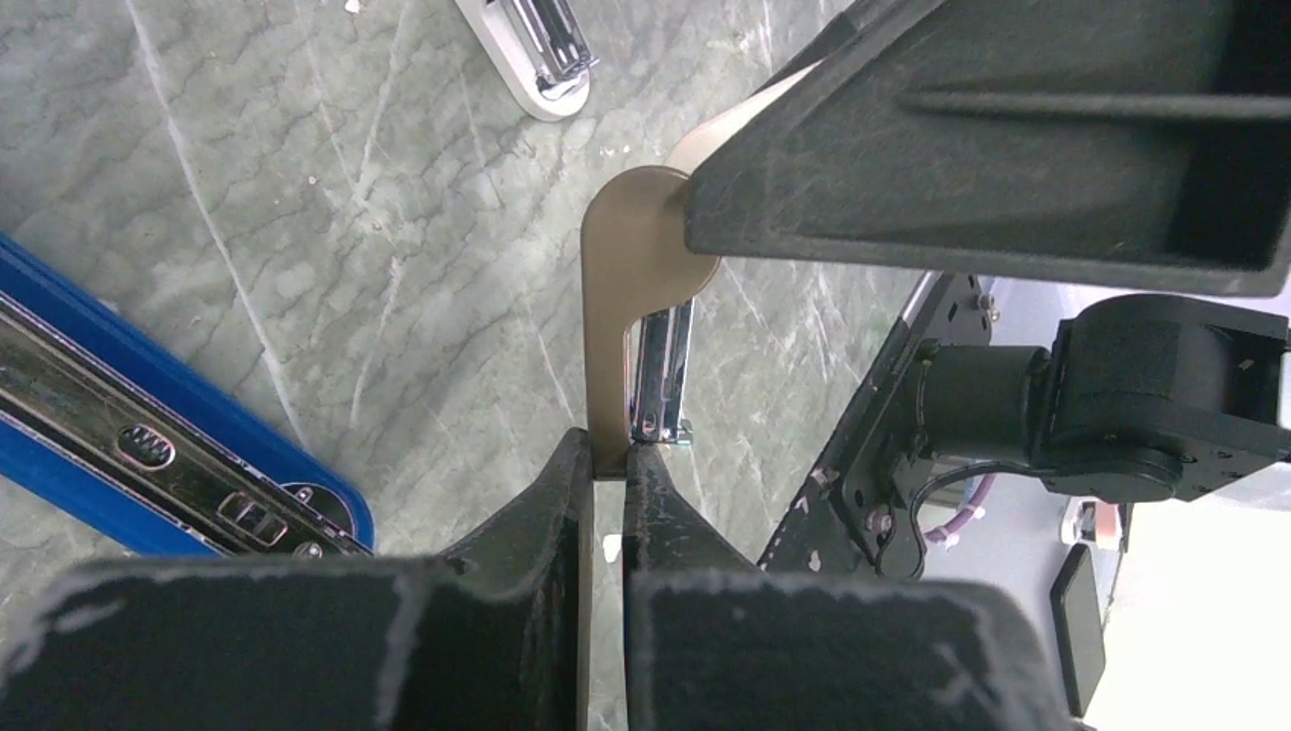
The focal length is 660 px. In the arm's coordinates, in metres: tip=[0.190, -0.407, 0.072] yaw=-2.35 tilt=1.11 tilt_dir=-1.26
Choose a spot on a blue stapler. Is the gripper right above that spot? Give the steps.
Blue stapler: pixel (131, 445)
Where the gripper would land: (475, 432)
Offset right in the image: about -0.084 m
Offset up in the image: about 0.001 m
Image right, in the arm's axes = (cos(yaw), sin(yaw)) = (cos(-2.35), sin(-2.35)) = (-0.703, -0.711)
Image up, in the arm's axes = (-sin(yaw), cos(yaw)) = (0.711, -0.703)
Move = offset right * image right + offset up * image up = -0.084 * (-0.703, -0.711) + 0.001 * (0.711, -0.703) = (0.060, 0.059) m
Goal = tip + move = (0.190, -0.407) + (0.060, 0.059) = (0.250, -0.348) m
Length of the move = sqrt(0.060^2 + 0.059^2) = 0.084 m
Lined up (within 0.02 m)? 0.084 >= 0.02, so no
